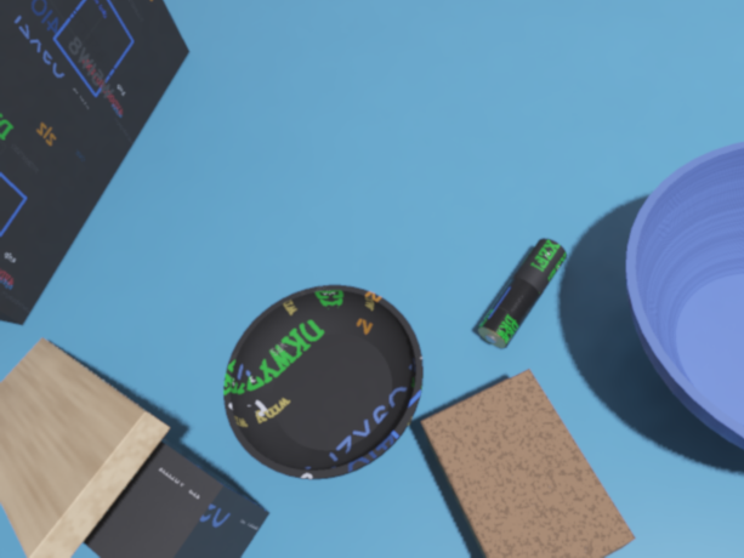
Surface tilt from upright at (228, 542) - 0 deg
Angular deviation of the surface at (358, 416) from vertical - 90 deg
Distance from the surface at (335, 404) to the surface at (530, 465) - 0.104 meters
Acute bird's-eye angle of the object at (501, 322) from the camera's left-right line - 53 deg
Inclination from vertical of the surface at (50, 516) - 60 deg
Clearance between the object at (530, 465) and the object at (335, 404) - 0.005 meters
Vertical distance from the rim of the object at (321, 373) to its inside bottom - 0.022 meters
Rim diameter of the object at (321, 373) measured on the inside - 0.094 meters
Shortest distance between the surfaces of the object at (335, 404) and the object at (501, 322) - 0.036 meters
